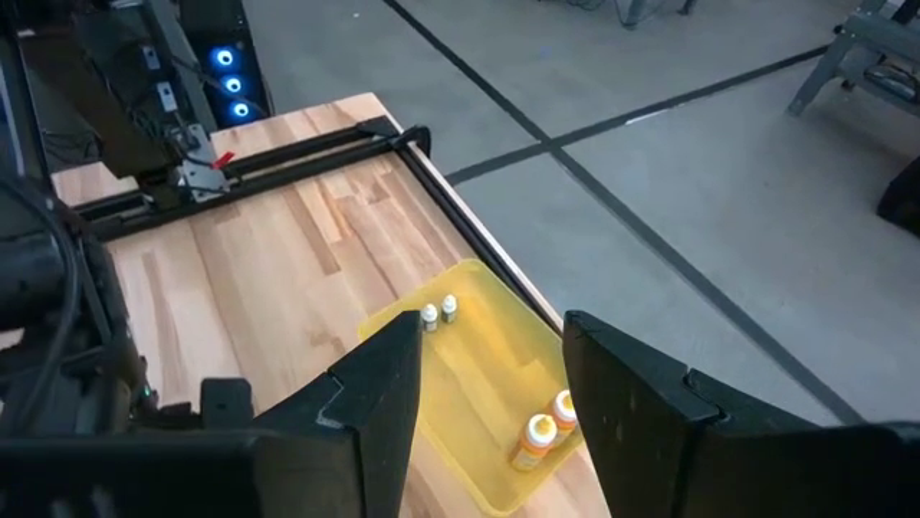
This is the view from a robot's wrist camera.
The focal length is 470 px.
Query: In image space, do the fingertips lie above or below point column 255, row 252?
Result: Below
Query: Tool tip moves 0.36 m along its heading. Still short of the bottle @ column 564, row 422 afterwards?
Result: No
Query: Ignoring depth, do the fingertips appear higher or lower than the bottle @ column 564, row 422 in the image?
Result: Higher
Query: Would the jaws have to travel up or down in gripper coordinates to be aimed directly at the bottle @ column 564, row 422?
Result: Down
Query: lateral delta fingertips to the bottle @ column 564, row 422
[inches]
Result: Right: 3.7 in
